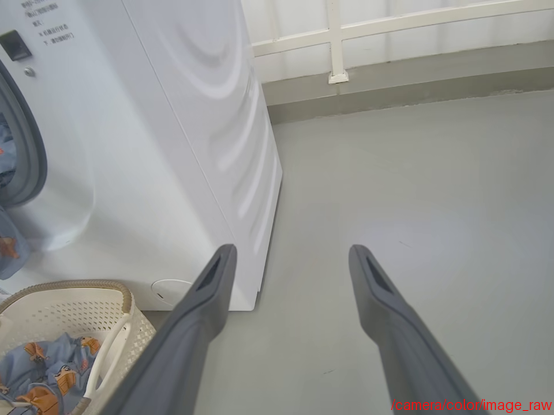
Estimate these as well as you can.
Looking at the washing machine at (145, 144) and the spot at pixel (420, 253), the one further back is the spot at pixel (420, 253).
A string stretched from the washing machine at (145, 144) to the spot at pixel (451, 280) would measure 45 centimetres.
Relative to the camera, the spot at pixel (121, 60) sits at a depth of 22 centimetres.
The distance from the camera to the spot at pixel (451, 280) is 43 centimetres.
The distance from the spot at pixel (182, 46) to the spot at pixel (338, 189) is 44 centimetres.
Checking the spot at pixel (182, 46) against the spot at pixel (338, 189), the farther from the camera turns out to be the spot at pixel (338, 189).
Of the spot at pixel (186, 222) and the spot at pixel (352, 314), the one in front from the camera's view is the spot at pixel (186, 222).
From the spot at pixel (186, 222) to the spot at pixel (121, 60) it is 17 centimetres.
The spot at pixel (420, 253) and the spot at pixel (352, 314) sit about 16 centimetres from each other.
